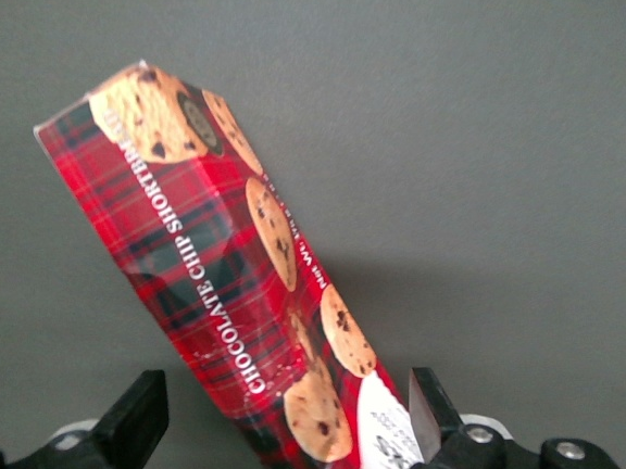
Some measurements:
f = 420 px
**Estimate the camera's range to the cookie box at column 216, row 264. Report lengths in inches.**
approx. 4.8 in

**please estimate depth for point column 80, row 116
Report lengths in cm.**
approx. 11.7 cm

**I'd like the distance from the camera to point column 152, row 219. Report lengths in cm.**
approx. 12.0 cm

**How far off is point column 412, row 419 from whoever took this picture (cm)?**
approx. 14.2 cm

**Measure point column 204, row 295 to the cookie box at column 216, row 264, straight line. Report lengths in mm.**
approx. 10 mm

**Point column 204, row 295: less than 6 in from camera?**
yes

